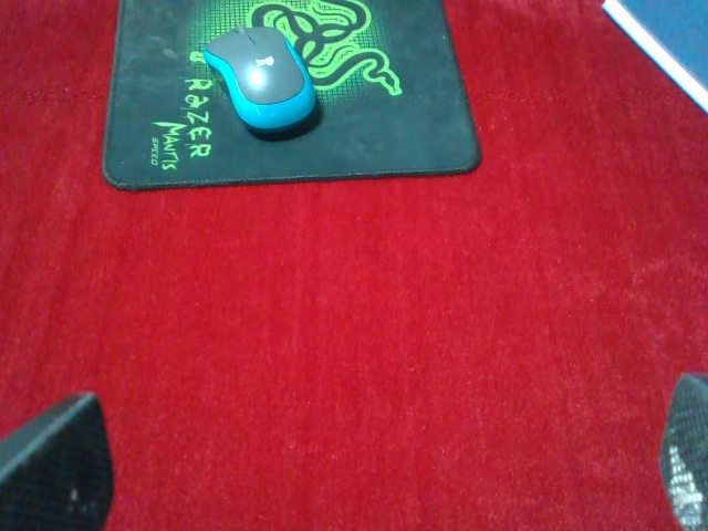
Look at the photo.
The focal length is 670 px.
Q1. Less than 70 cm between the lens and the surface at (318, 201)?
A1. Yes

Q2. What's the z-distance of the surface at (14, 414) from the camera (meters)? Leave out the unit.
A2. 0.345

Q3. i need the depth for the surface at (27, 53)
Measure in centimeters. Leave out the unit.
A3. 47.9

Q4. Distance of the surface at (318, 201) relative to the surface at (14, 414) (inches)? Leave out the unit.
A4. 8.1

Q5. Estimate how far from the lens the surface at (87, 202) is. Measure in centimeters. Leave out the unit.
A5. 41.6

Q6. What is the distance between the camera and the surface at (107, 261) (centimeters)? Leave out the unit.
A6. 39.4

